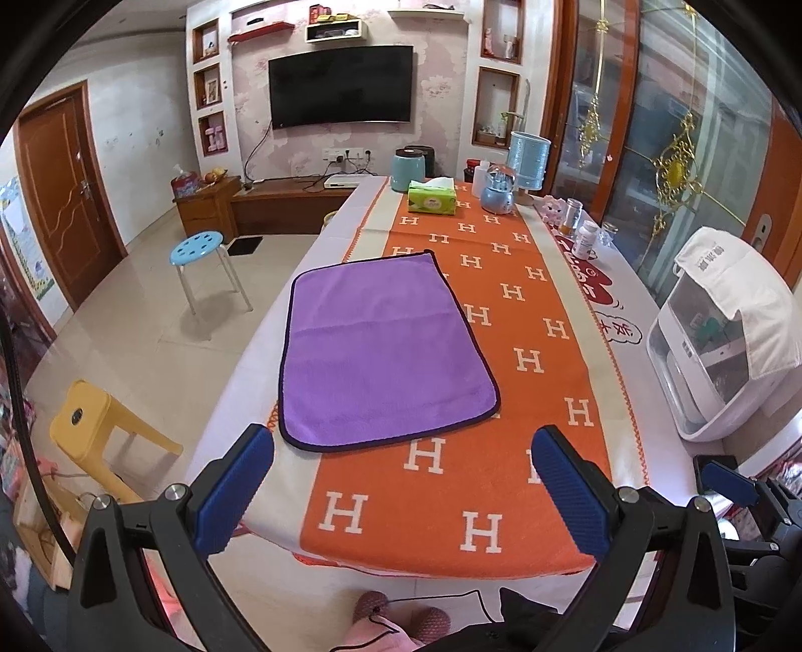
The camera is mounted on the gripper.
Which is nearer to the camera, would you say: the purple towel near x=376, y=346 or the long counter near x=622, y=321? the purple towel
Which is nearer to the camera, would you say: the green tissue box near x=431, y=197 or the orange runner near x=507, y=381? the orange runner
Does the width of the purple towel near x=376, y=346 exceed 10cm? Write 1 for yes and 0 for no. 1
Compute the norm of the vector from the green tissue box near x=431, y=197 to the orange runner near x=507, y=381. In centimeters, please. 56.7cm
